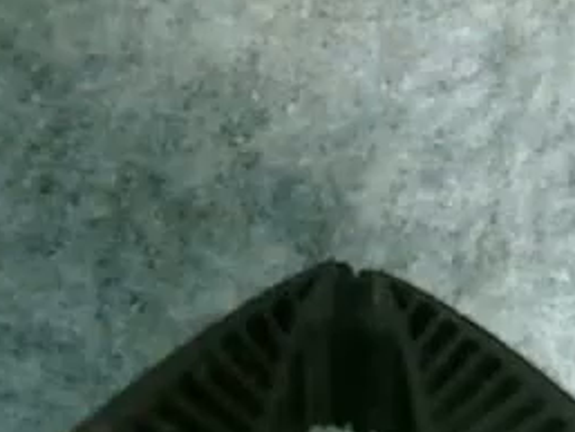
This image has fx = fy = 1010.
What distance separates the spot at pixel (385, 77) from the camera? Approximately 0.137 meters
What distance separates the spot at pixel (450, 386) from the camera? Approximately 0.103 meters
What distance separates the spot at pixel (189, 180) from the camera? Approximately 0.139 meters
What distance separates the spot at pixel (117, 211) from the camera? Approximately 0.140 meters
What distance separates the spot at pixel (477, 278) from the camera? Approximately 0.135 meters
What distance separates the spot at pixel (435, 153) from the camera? Approximately 0.136 meters
